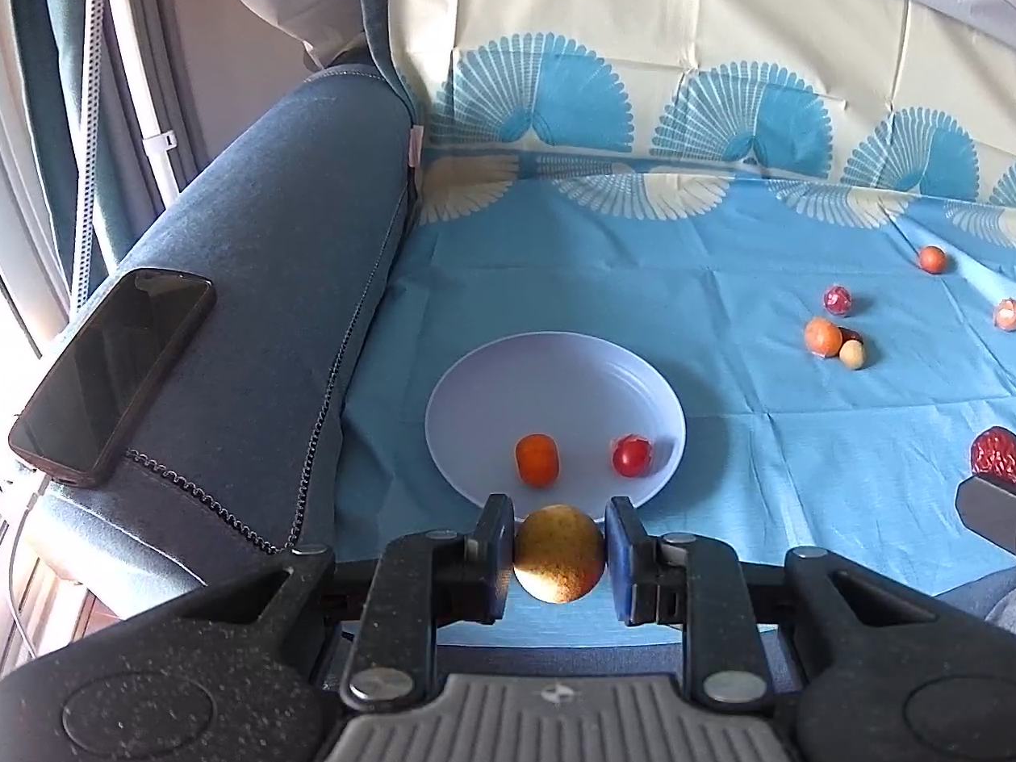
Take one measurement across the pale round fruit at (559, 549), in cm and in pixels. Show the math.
True span ~ 2.3 cm
Endpoints: (559, 504), (559, 603)
Apparent span = 603 - 504 = 99 px
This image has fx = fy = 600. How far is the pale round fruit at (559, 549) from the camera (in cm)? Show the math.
Depth = focal length * true span / apparent span = 600 * 2.3 / 99 = 13.9 cm
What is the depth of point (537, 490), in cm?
42.2
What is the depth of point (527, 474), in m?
0.417
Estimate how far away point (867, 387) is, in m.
0.521
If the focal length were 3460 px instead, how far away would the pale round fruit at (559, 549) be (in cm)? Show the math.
Depth = focal length * true span / apparent span = 3460 * 2.3 / 99 = 80.4 cm
